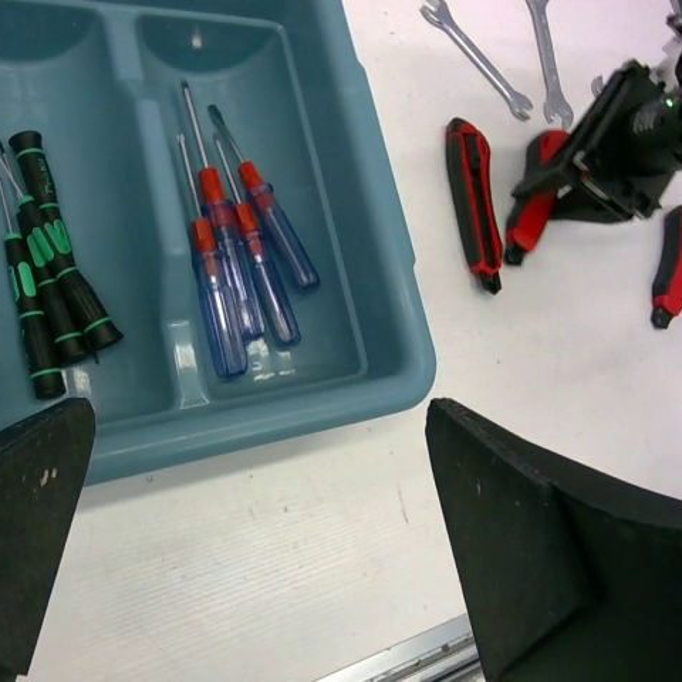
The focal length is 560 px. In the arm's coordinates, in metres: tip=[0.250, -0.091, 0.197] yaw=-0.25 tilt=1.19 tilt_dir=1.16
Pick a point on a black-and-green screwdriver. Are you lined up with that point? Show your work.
Black-and-green screwdriver: pixel (46, 377)
Going straight down, the gripper lands at: (171, 447)
Gap right in the image ≈ -0.057 m
Gap up in the image ≈ 0.042 m
Image right, in the arm's axes = (cos(yaw), sin(yaw)) = (cos(-0.25), sin(-0.25)) = (0.969, -0.247)
Image up, in the arm's axes = (-sin(yaw), cos(yaw)) = (0.247, 0.969)
Move = gap right * image right + gap up * image up = -0.057 * (0.969, -0.247) + 0.042 * (0.247, 0.969) = (-0.045, 0.055) m
New position = tip + move = (0.250, -0.091) + (-0.045, 0.055) = (0.205, -0.036) m
Length of the move = sqrt((-0.045)^2 + 0.055^2) = 0.071 m
Lined up (within 0.02 m)? 0.071 >= 0.02, so no
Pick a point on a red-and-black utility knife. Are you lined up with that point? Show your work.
Red-and-black utility knife: pixel (466, 142)
Going straight down, the gripper lands at: (171, 447)
Gap right in the image ≈ 0.249 m
Gap up in the image ≈ 0.269 m
Image right, in the arm's axes = (cos(yaw), sin(yaw)) = (cos(-0.25), sin(-0.25)) = (0.969, -0.247)
Image up, in the arm's axes = (-sin(yaw), cos(yaw)) = (0.247, 0.969)
Move = gap right * image right + gap up * image up = 0.249 * (0.969, -0.247) + 0.269 * (0.247, 0.969) = (0.308, 0.199) m
New position = tip + move = (0.250, -0.091) + (0.308, 0.199) = (0.558, 0.108) m
Length of the move = sqrt(0.308^2 + 0.199^2) = 0.367 m
Lined up (within 0.02 m)? 0.367 >= 0.02, so no
